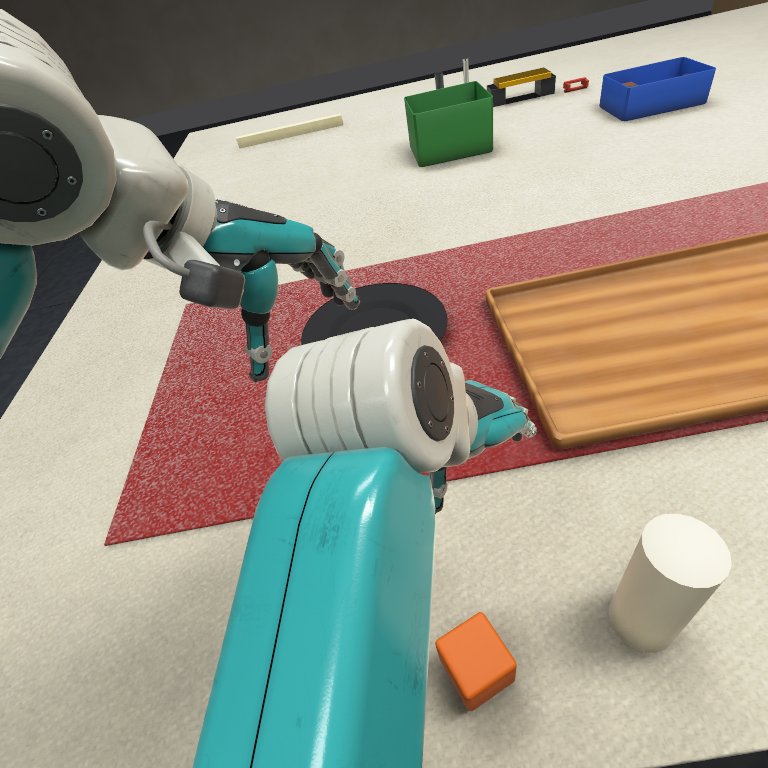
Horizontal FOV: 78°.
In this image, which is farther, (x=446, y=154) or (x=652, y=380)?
(x=446, y=154)

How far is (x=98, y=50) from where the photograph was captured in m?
5.300

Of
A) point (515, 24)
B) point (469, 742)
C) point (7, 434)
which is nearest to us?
point (469, 742)

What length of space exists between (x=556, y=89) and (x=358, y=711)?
1.804 metres

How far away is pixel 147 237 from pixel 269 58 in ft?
21.916

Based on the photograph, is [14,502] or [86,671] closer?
[86,671]

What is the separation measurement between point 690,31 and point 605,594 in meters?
2.159

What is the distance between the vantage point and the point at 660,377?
60.2 cm

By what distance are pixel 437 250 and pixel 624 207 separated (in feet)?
1.241

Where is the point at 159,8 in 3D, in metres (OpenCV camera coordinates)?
(-2.440, -4.082, 5.107)

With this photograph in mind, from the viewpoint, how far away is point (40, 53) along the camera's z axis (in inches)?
5.73

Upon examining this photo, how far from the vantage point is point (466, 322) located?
757 millimetres

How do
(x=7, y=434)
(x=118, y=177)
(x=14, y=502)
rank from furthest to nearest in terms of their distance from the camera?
(x=7, y=434) → (x=14, y=502) → (x=118, y=177)

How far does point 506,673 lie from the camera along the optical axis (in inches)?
14.74

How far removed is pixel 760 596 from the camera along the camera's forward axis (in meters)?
0.424

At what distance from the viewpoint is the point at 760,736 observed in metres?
0.359

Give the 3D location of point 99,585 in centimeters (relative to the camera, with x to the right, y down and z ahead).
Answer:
(-32.9, 23.3, 54.4)

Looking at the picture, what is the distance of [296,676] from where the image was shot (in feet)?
0.397

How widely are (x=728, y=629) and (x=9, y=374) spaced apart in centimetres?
282.3

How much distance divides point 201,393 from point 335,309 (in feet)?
0.856

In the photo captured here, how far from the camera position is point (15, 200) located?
0.147 meters

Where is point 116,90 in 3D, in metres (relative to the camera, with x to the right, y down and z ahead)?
(-3.175, -3.484, 5.577)

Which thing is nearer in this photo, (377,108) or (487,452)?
(487,452)
